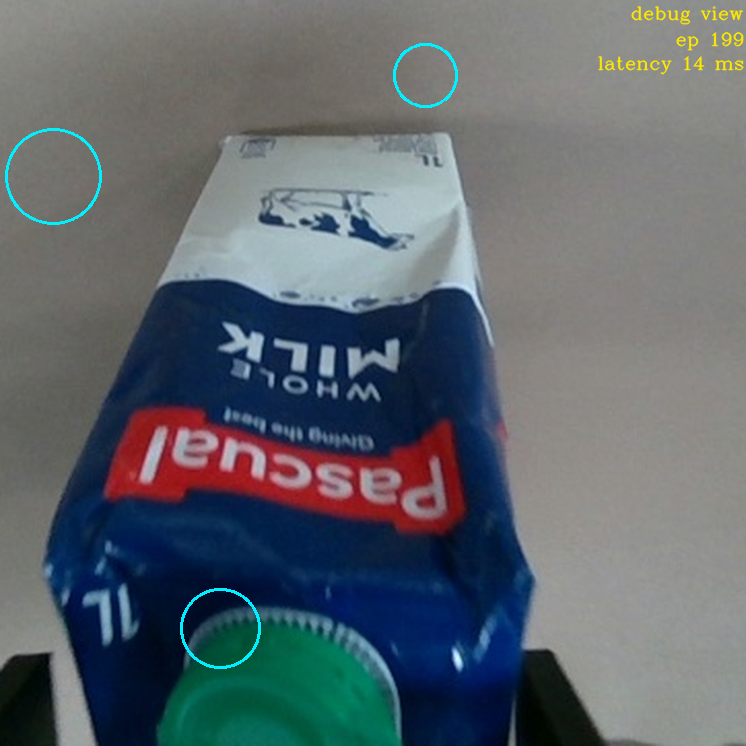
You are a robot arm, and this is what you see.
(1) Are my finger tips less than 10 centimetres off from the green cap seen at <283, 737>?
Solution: yep
